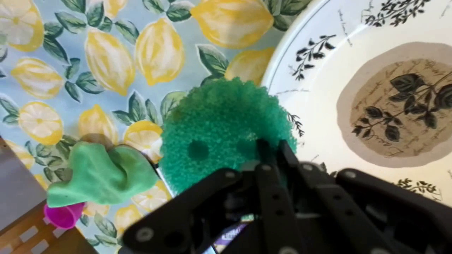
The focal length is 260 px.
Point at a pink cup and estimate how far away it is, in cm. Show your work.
Pixel: (63, 215)
Opposite edges: (45, 217), (80, 216)
Apparent size = √((80 - 45)² + (217 - 216)²) = 35 px
Physical size ≈ 6.5 cm
Depth = focal length · physical size / apparent size = 260 · 6.5 / 35 = 48.3 cm
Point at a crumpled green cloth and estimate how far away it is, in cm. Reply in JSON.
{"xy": [102, 173], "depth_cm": 39.5}
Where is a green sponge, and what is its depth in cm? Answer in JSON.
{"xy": [226, 116], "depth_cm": 16.8}
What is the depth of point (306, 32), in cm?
24.9
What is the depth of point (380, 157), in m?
0.33
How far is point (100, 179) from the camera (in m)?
0.40
